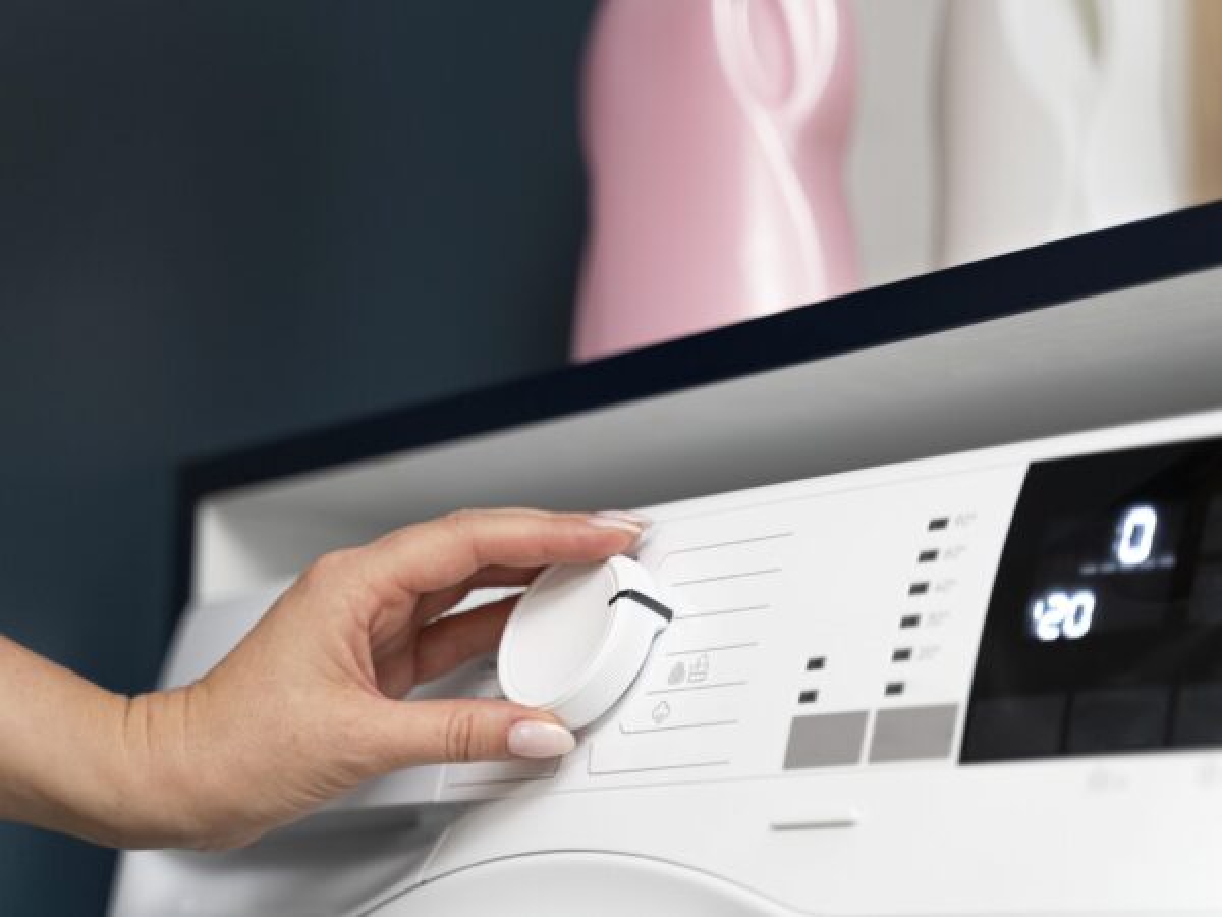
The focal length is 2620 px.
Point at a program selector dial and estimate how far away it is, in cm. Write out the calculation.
Pixel: (581, 638)
Endpoints: (518, 702), (648, 571)
Apparent size = √((648 − 518)² + (702 − 571)²) = 185 px
Real size ≈ 5.0 cm
Depth = focal length × real size / apparent size = 2620 × 5.0 / 185 = 70.8 cm
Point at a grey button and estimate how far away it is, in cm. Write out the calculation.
Pixel: (913, 732)
Endpoints: (870, 744), (958, 718)
Apparent size = √((958 − 870)² + (744 − 718)²) = 92 px
Real size ≈ 2.2 cm
Depth = focal length × real size / apparent size = 2620 × 2.2 / 92 = 62.7 cm
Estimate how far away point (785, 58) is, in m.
0.92
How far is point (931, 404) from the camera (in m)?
0.77
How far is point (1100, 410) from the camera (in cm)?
76.9
